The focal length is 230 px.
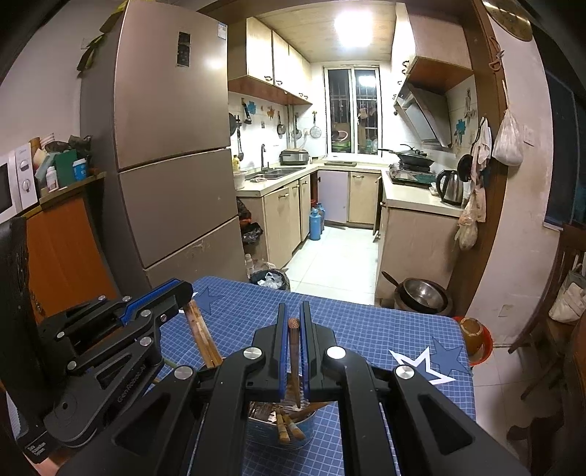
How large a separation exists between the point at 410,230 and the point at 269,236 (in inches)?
38.27

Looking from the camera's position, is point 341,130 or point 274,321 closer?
point 274,321

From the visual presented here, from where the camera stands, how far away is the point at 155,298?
129 mm

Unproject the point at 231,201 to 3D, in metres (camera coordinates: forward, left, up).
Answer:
(1.041, 0.291, 0.227)

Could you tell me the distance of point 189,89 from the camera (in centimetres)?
64.1

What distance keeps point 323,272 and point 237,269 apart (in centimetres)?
99.5

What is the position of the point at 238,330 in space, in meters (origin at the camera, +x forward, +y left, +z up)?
(0.482, 0.121, -0.186)

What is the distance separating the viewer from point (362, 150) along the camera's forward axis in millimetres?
2876

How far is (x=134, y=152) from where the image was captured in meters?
0.54

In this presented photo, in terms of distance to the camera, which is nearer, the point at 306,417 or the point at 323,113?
the point at 306,417

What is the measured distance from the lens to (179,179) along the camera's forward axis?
2.413ft

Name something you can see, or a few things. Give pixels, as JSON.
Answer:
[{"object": "microwave", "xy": [15, 183]}, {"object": "red bowl", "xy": [488, 346]}]

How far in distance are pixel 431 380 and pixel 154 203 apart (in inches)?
35.75

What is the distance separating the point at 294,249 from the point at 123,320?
228.2cm

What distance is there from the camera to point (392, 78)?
211.4 cm

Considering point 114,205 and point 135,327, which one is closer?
point 135,327

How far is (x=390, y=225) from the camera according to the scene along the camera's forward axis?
1223mm

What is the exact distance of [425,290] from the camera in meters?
1.21
